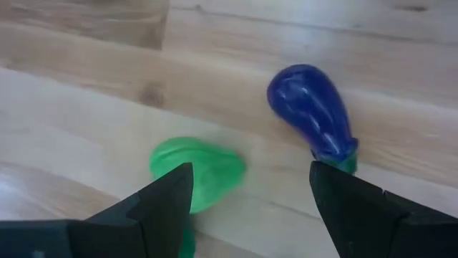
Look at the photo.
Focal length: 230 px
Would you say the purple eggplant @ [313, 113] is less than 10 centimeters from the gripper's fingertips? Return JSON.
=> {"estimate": true}
